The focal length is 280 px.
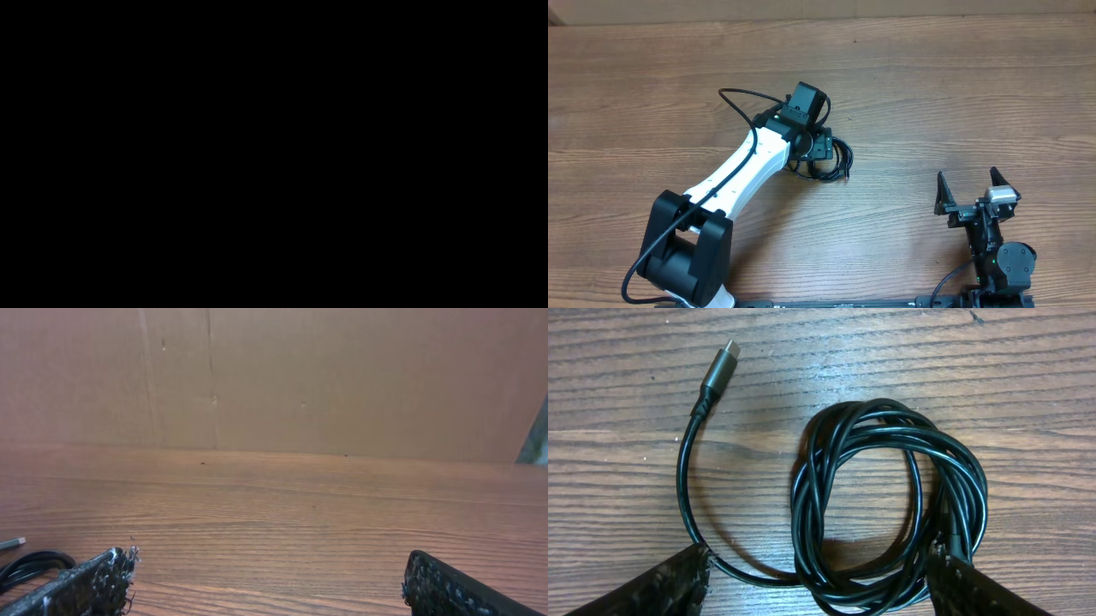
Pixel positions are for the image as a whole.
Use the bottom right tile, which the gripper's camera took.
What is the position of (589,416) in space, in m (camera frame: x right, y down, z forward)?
(-0.118, -0.023, 0.140)

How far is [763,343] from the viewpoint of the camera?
14.5 centimetres

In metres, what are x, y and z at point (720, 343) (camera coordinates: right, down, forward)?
(-0.053, -0.061, 0.143)

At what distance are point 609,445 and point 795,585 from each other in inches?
5.03

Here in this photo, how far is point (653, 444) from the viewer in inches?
5.75

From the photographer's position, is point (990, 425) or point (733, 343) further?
point (990, 425)

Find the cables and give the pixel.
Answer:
(892,504)

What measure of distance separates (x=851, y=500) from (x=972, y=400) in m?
0.095

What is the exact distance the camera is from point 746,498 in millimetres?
158

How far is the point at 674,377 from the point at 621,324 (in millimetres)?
34

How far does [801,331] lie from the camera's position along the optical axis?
14.7cm

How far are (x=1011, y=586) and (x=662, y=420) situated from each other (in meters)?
0.250

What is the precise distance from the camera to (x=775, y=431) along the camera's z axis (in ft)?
0.506

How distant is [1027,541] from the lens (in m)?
0.190

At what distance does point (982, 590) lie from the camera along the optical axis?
0.215 ft

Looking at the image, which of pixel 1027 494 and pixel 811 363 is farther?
pixel 1027 494

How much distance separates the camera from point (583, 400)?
13.8 centimetres
